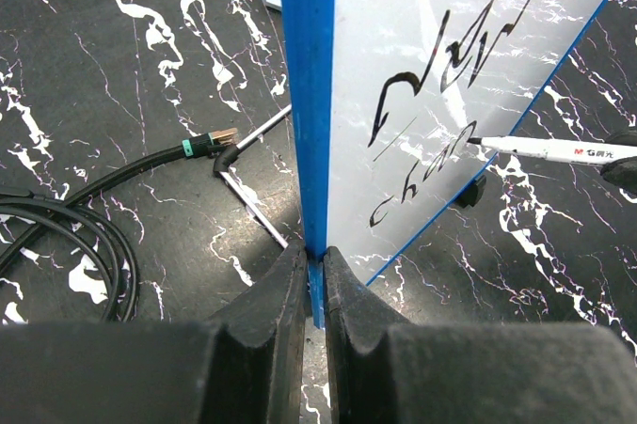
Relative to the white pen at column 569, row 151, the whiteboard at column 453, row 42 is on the left in the image.
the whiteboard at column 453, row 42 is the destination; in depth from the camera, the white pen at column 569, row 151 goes closer
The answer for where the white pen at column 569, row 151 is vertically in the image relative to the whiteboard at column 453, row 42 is down.
